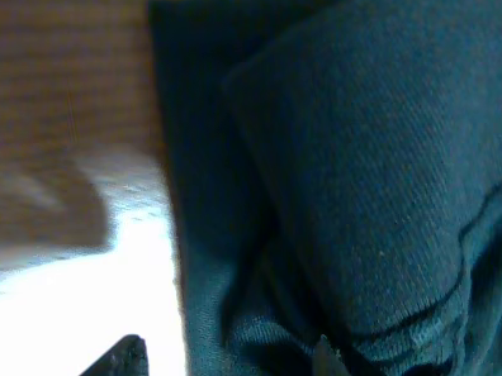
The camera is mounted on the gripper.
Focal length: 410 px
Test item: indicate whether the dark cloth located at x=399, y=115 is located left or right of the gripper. right
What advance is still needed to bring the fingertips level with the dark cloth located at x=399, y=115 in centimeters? roughly 4.1 cm
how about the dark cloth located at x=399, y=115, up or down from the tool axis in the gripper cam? up
